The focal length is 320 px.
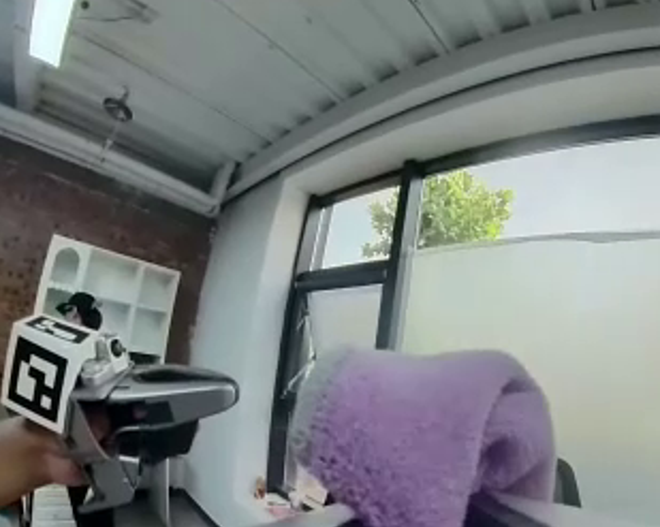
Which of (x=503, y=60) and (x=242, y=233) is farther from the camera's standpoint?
(x=242, y=233)

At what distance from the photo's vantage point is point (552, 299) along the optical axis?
1143 mm

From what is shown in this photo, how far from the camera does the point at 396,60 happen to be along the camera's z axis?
168.6 cm

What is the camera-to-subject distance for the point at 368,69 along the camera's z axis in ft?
5.897

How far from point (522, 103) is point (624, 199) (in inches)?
25.69

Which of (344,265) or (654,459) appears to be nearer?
(654,459)

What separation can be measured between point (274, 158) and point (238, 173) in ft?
2.101

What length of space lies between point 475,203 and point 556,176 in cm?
45.3

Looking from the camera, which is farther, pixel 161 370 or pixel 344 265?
pixel 344 265

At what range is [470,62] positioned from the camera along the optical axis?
4.496ft

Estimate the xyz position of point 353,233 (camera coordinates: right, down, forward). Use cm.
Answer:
(16.2, -21.5, 237.7)

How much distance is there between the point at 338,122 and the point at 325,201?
0.740 metres

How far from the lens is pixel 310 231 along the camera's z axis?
2.603 meters

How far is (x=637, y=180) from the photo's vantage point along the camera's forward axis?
1.023 metres

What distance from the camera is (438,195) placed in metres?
1.862

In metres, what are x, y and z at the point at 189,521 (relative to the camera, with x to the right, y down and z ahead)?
(-1.266, 1.890, 2.101)

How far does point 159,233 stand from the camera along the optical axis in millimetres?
3036

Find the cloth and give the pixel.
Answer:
(423,459)
